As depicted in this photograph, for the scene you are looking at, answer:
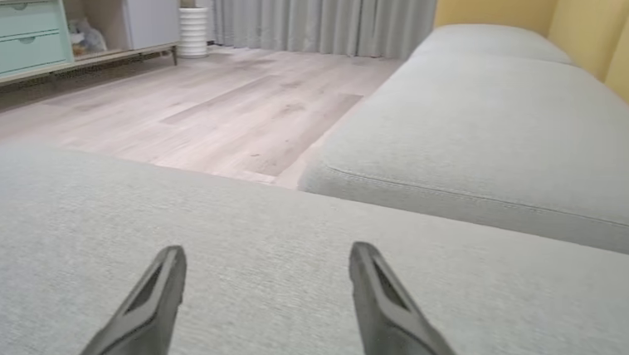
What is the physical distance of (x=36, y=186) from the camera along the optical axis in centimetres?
37.6

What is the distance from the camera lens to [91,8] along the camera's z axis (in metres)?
2.50

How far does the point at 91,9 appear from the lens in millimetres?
2494

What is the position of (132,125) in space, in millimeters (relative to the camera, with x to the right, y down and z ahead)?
(-784, -225, 1718)

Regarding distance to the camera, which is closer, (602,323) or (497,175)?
(602,323)

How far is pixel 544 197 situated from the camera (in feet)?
1.70

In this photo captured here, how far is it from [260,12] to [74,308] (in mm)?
3804

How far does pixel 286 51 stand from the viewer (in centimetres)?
371.6

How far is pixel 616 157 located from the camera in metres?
0.61

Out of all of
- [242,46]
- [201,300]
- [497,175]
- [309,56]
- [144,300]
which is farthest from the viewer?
[242,46]

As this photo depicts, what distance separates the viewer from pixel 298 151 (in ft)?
5.05

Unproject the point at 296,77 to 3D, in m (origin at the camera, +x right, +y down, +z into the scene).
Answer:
(-0.122, -0.635, 2.733)

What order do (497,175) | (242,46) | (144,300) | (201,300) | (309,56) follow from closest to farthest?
(144,300)
(201,300)
(497,175)
(309,56)
(242,46)

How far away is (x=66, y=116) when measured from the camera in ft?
5.93

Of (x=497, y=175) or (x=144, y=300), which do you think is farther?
(x=497, y=175)

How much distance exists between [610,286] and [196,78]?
8.459ft

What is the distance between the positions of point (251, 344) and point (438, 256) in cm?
16.5

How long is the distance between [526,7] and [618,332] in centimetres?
253.3

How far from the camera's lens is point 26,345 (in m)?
0.20

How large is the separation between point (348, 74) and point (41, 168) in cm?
260.0

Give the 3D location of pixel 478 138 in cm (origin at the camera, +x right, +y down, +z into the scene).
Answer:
(23.1, -5.3, 62.7)

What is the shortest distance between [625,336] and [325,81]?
2469mm

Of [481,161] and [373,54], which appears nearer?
[481,161]
